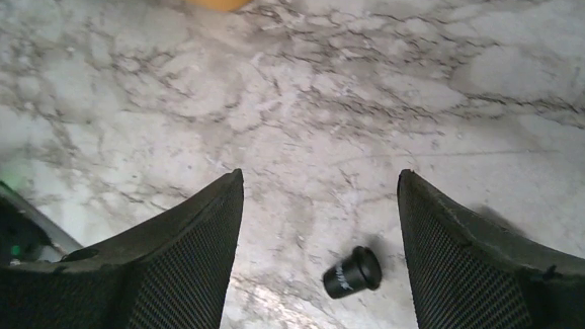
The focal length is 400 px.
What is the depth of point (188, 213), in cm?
10.2
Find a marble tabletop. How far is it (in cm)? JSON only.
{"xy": [486, 43], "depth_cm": 34.8}
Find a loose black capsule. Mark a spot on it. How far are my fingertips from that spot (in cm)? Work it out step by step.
Where the fingertips would meet: at (310, 183), depth ~ 14.9 cm
Loose black capsule: at (352, 272), depth ~ 31.0 cm
Forward = object depth - fingertip depth = 31.0 - 14.9 = 16.1 cm
Right of the fingertips ~ 2.7 cm
Down from the fingertips ~ 9.0 cm
Distance = sqrt(forward**2 + right**2 + down**2) = sqrt(16.1**2 + 2.7**2 + 9.0**2) = 18.6 cm
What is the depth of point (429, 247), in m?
0.10
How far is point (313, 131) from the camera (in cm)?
37.5
